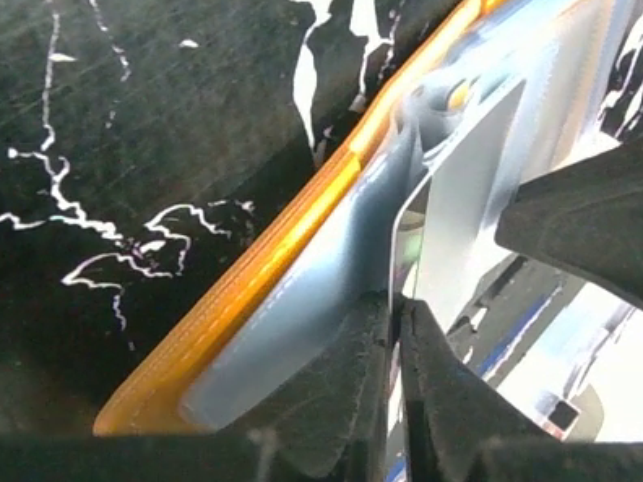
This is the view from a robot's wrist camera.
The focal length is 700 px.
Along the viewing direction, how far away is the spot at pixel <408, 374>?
Roughly 9.7 cm.
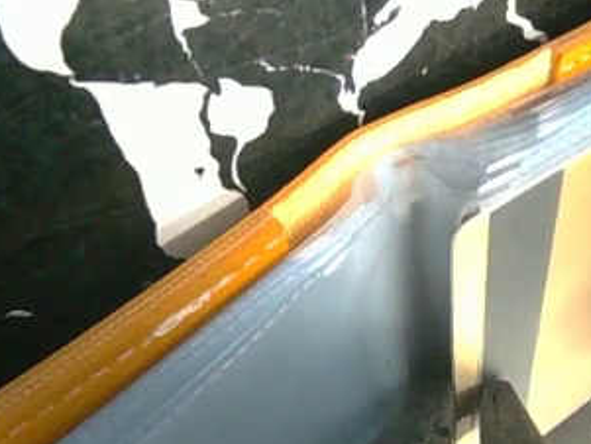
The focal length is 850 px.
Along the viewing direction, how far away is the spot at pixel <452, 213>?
Roughly 10.7 cm.
